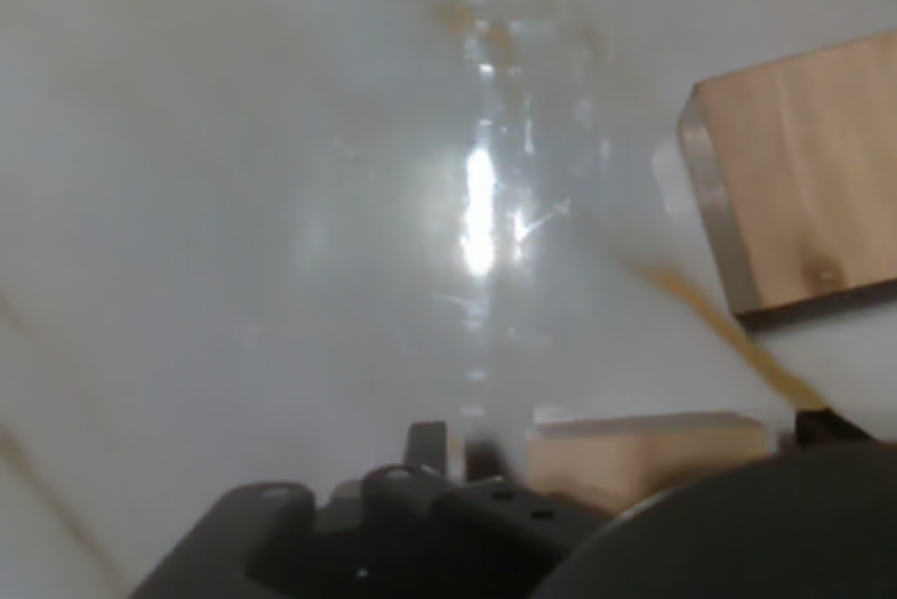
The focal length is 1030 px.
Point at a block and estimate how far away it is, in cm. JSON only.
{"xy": [831, 164], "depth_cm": 21.5}
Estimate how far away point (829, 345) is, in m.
0.255
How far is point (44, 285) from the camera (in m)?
0.279
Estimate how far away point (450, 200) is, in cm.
27.1
